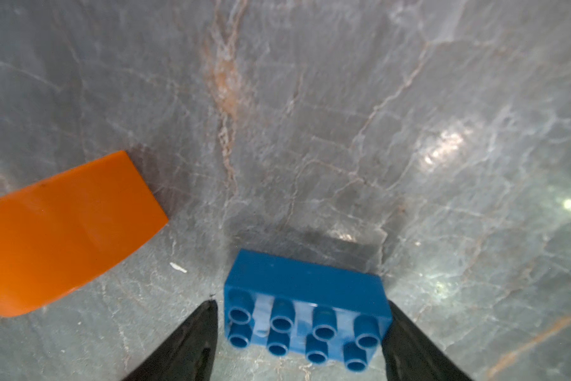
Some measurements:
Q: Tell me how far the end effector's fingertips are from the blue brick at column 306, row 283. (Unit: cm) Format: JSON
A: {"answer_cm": 2.0}
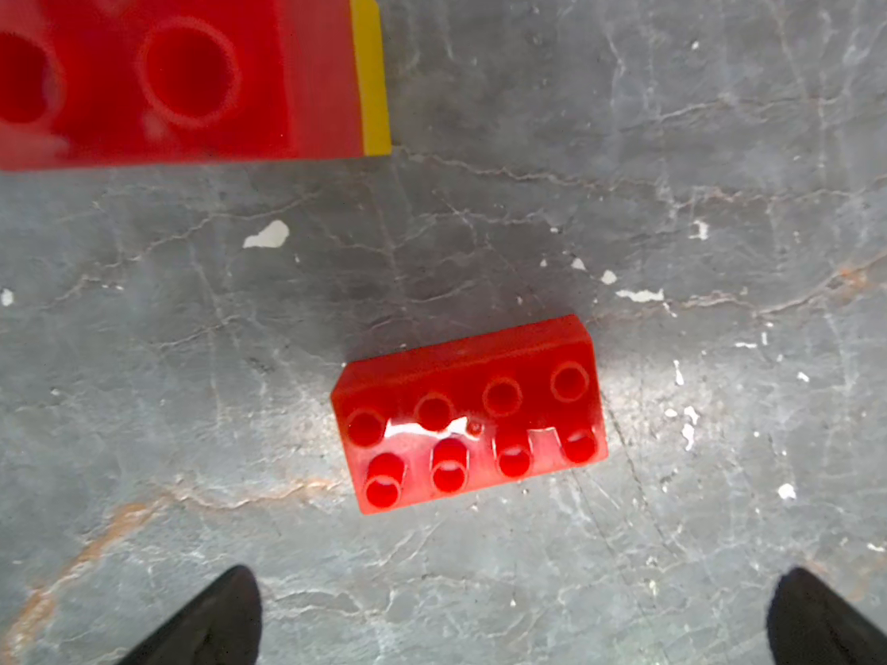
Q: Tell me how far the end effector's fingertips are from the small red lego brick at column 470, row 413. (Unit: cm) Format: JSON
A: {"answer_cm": 4.2}
